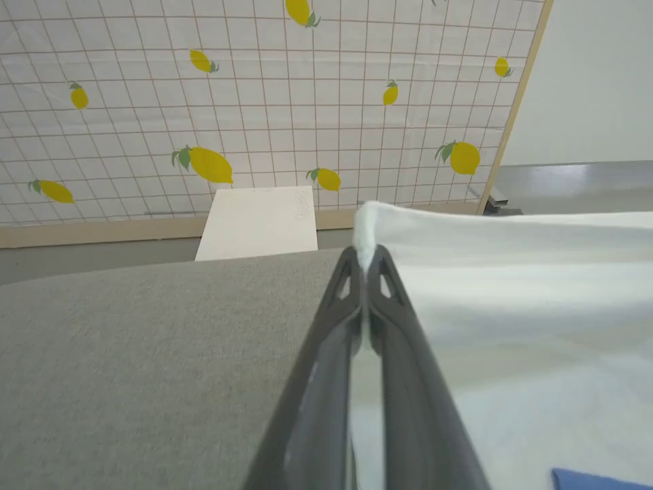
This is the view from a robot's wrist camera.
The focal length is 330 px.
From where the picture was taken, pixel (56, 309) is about 11.2 inches away.
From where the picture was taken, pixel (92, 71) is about 24.0 inches away.
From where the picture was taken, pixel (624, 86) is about 34.9 inches away.
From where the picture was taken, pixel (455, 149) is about 30.5 inches away.
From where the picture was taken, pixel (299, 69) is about 25.0 inches away.
